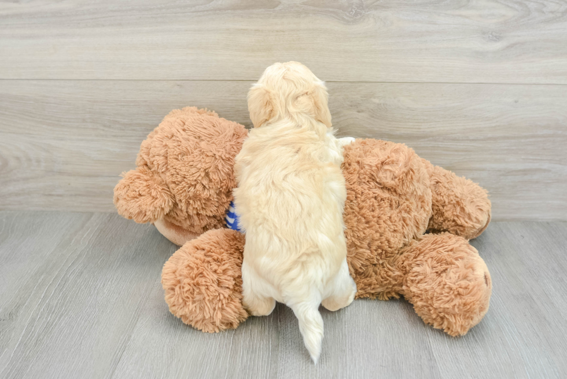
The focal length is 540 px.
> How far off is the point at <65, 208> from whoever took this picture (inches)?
Close to 34.3in.
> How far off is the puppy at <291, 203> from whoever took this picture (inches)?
Close to 22.6in.
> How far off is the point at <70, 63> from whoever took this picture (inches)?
Close to 30.0in.
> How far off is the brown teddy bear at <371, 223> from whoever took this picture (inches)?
Close to 25.3in.
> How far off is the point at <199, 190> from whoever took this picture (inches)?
Close to 26.5in.
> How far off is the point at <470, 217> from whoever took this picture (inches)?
Close to 28.5in.
